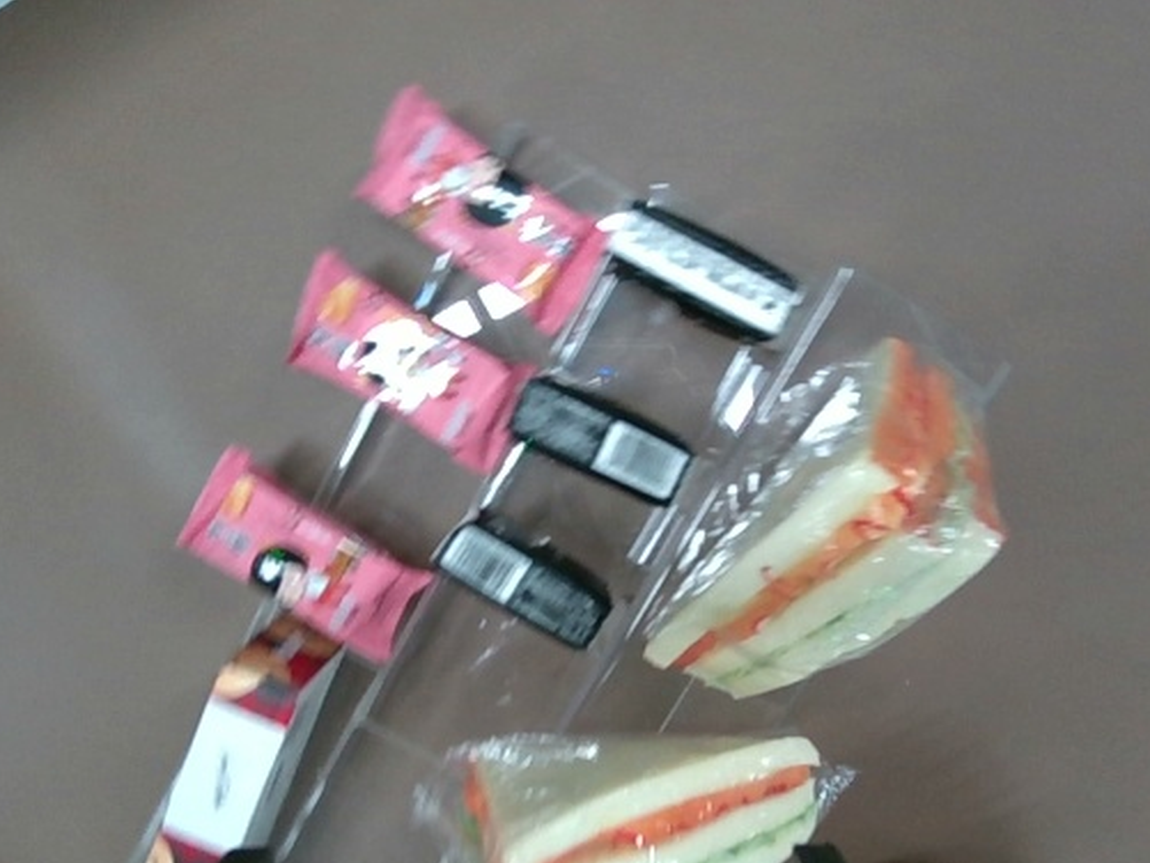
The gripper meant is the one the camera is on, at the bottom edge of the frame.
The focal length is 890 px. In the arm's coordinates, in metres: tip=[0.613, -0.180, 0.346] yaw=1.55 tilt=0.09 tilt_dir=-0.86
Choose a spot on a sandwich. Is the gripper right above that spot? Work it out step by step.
Sandwich: at (611, 836)
Spot straight below the gripper: (625, 526)
Error right in the image ≈ 0.004 m
Error up in the image ≈ -0.068 m
Image right, in the arm's axes = (cos(yaw), sin(yaw)) = (cos(1.55), sin(1.55)) = (0.021, 1.000)
Image up, in the arm's axes = (-sin(yaw), cos(yaw)) = (-1.000, 0.021)
Move = error right × image right + error up × image up = 0.004 × (0.021, 1.000) + (-0.068) × (-1.000, 0.021) = (0.068, 0.003) m
Goal = tip + move = (0.613, -0.180) + (0.068, 0.003) = (0.681, -0.177) m
Length of the move = √(0.068² + 0.003²) = 0.068 m
Lined up (within 0.02 m)? 0.068 ≥ 0.02, so no
